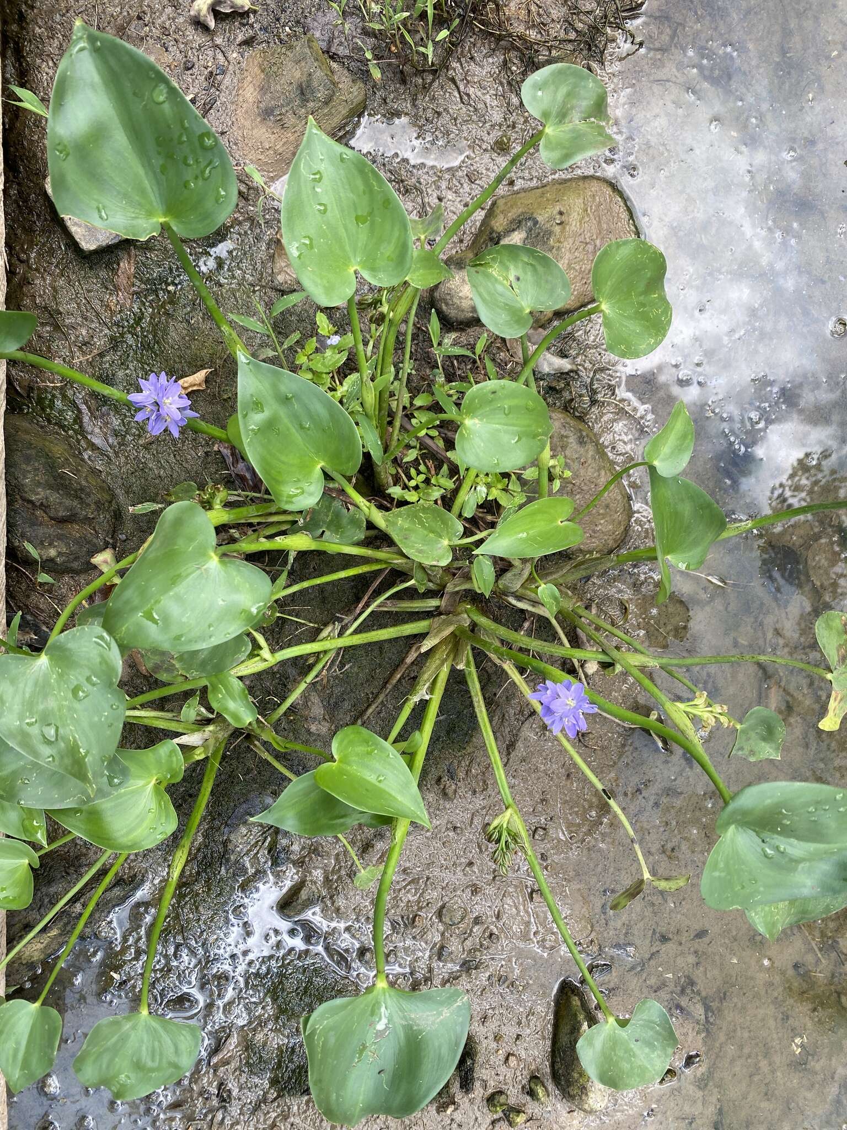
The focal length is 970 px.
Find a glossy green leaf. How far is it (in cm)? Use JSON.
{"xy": [131, 146], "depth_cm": 35.3}
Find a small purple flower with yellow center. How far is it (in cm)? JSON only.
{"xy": [563, 707], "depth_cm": 38.6}
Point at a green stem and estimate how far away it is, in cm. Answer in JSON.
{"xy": [522, 827], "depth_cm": 42.6}
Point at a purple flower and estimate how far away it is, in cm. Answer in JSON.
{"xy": [161, 405], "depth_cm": 40.1}
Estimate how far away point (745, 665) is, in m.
0.564
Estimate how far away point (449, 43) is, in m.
0.532
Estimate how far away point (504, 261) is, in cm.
43.4
